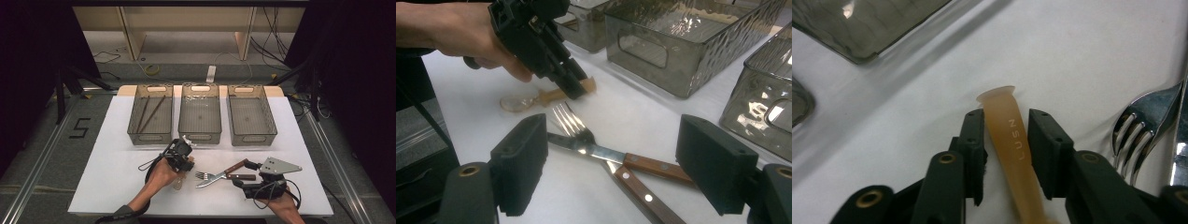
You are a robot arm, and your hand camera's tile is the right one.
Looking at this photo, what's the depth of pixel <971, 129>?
About 8 centimeters from the camera.
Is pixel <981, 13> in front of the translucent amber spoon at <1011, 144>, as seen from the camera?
no
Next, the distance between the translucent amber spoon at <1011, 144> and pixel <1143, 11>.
Roughly 12 centimeters in a straight line.
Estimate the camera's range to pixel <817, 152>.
Estimated at 11 centimeters.
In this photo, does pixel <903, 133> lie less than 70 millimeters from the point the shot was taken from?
no
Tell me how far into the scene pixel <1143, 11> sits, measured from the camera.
The depth is 13 centimeters.
